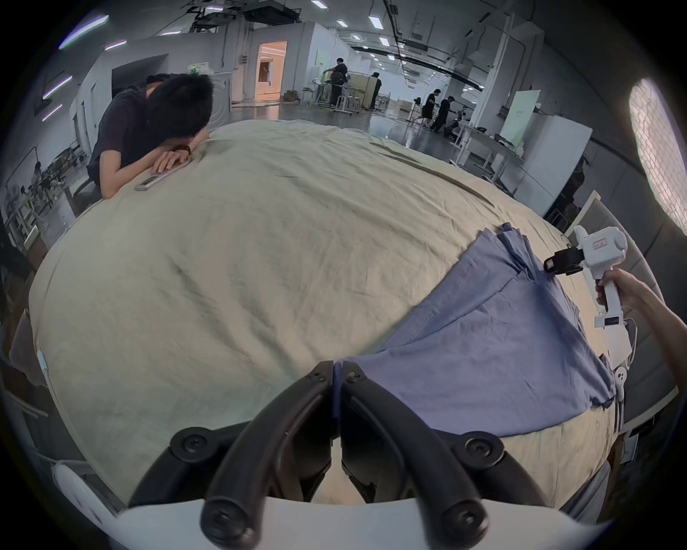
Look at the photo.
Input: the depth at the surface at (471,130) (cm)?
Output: It's roughly 198.4 cm from the lens.
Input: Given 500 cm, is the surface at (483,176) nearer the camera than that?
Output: yes
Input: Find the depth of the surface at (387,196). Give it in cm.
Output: Roughly 36.2 cm from the viewpoint.
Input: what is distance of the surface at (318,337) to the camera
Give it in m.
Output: I'd estimate 0.174 m.
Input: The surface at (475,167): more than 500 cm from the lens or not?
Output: no
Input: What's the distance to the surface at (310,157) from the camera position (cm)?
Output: Looks like 43.1 cm.
